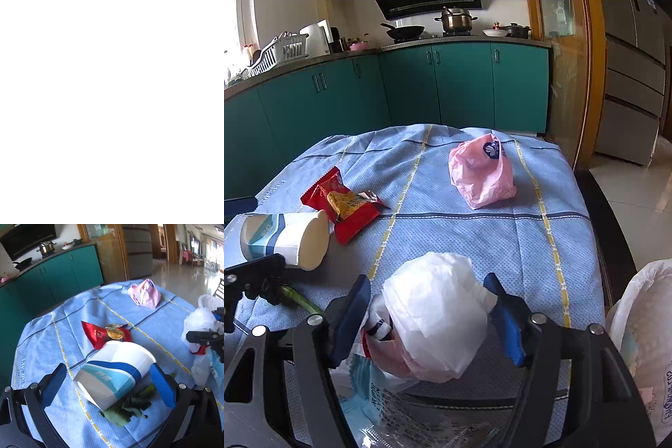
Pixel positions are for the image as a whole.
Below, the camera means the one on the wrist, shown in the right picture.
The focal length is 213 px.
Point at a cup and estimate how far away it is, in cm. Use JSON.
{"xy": [287, 238], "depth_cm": 14.4}
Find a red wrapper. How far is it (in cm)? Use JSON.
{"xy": [342, 207], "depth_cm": 20.6}
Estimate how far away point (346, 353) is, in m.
0.070
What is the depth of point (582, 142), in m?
0.816
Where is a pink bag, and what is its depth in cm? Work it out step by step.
Pixel: (480, 172)
Edges: (470, 140), (491, 204)
Size in the image = √((491 - 470)² + (204 - 140)²) = 67 px
Actual size ≈ 6.6 cm
Depth = focal length × actual size / size in the image = 213 × 6.6 / 67 = 21.0 cm
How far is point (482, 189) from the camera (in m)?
0.204
